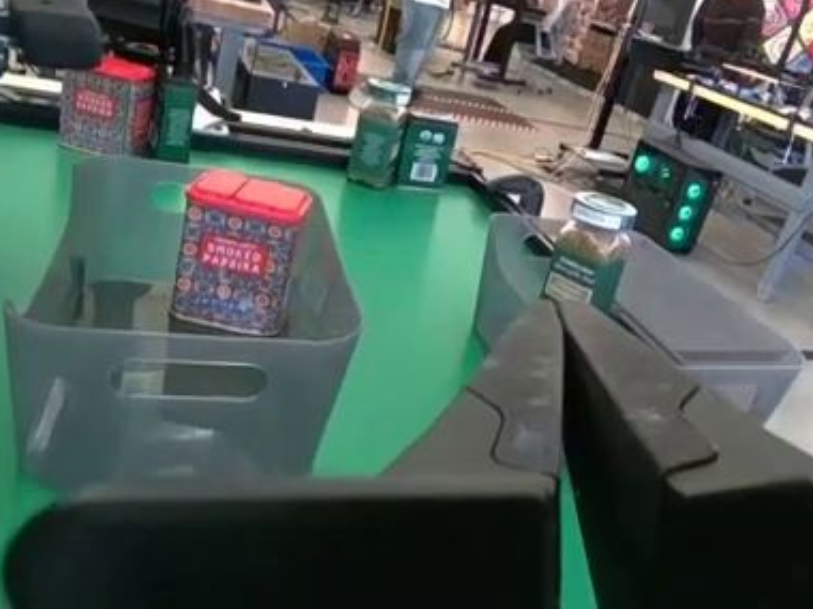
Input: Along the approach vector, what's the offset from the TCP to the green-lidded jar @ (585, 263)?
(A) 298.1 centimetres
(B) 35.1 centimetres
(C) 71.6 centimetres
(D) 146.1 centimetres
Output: B
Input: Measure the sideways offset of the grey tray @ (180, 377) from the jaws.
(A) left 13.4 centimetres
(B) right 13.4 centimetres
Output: A
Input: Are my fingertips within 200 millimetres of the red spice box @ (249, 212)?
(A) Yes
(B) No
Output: B
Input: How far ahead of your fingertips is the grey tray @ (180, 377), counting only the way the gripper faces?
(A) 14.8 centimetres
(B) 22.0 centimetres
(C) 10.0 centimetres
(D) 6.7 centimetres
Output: A
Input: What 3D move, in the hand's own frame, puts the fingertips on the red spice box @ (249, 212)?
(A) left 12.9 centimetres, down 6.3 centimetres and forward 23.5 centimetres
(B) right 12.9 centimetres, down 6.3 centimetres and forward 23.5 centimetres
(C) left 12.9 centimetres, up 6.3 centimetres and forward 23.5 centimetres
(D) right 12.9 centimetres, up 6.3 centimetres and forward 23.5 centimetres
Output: A
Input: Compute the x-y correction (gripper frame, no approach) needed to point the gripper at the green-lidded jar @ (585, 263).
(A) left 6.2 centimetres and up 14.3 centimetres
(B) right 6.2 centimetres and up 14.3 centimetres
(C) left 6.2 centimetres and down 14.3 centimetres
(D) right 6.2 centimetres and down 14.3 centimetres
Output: D
